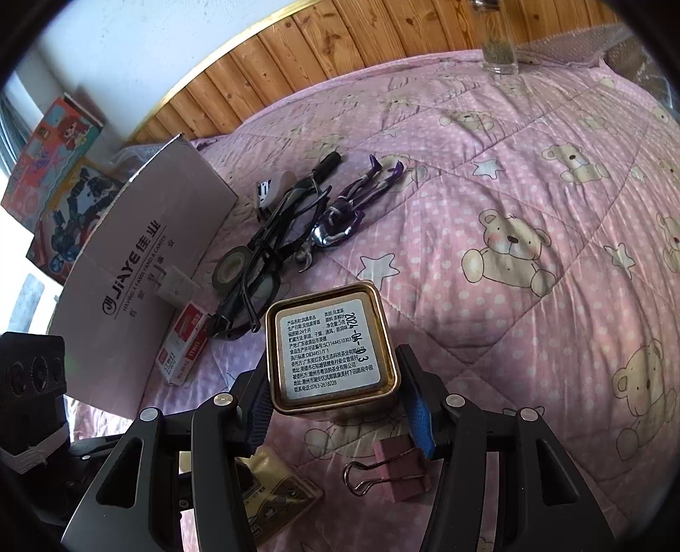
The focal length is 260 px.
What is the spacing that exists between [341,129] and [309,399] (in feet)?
1.081

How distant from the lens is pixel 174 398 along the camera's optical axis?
18.1 cm

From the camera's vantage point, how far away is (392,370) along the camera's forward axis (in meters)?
0.086

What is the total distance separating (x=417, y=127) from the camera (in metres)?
0.240

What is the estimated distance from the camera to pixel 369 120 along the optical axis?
0.293 metres

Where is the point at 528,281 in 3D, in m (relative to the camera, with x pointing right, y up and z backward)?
(0.107, 0.000, -0.117)

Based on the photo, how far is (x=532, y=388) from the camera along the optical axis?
3.57 inches

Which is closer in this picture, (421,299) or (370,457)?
(370,457)

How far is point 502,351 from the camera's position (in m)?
0.108

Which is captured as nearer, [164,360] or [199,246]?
[164,360]

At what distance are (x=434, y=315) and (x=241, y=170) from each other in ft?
1.235

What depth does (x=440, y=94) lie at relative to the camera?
270 mm

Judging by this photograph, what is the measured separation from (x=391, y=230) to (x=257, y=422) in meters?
0.147

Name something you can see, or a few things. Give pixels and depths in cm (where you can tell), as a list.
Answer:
- tissue pack [276,488]: 10.4 cm
- glass jar [497,46]
- gold square tin [327,344]: 9.4 cm

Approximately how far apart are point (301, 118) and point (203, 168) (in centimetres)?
24.1

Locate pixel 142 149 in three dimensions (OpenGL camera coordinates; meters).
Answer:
(-0.666, 0.454, -0.627)

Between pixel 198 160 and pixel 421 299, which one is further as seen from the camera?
pixel 198 160

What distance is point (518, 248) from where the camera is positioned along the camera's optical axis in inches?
5.08
